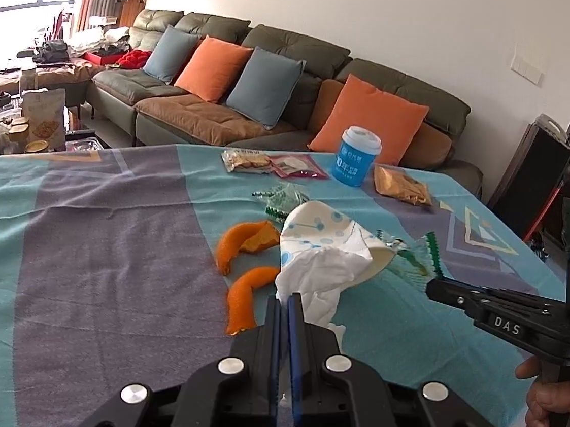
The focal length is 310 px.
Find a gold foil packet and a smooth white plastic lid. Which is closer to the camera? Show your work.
Gold foil packet: pixel (390, 182), depth ≈ 47.5 cm
Smooth white plastic lid: pixel (361, 139), depth ≈ 41.4 cm
Comparison: 41.4 < 47.5
Closer to the camera: smooth white plastic lid
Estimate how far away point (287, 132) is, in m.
1.526
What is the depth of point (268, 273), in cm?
24.0
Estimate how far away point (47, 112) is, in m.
0.771
